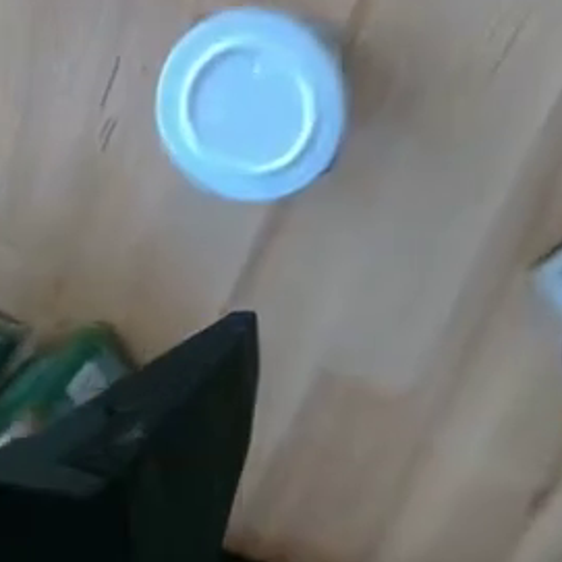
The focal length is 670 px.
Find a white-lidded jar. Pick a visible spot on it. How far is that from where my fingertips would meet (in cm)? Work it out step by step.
Where the fingertips would meet: at (409, 336), depth ~ 11.0 cm
White-lidded jar: at (251, 81), depth ~ 15.4 cm
Forward = object depth - fingertip depth = 15.4 - 11.0 = 4.4 cm
Right of the fingertips ~ -3.2 cm
Down from the fingertips ~ -5.1 cm
Distance = sqrt(forward**2 + right**2 + down**2) = sqrt(4.4**2 + (-3.2)**2 + (-5.1)**2) = 7.5 cm
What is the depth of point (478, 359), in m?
0.295
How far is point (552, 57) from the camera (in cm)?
25.7
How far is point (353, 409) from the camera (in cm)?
30.2
